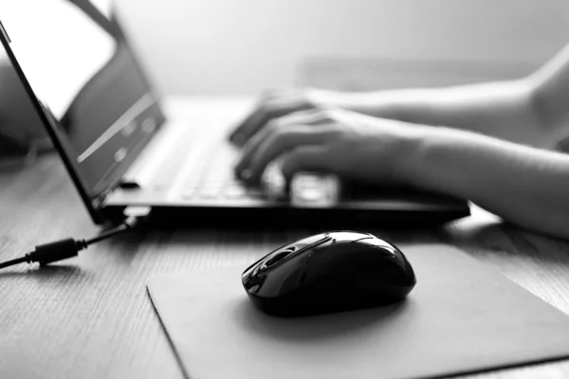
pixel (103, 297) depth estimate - 603 millimeters
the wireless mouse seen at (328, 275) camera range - 561 millimeters
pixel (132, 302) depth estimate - 596 millimeters
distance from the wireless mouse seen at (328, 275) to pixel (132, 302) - 122 millimeters
